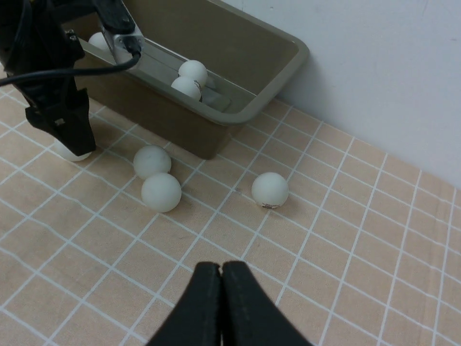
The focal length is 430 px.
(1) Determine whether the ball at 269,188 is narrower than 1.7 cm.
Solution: No.
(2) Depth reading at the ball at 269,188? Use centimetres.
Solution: 46 cm.
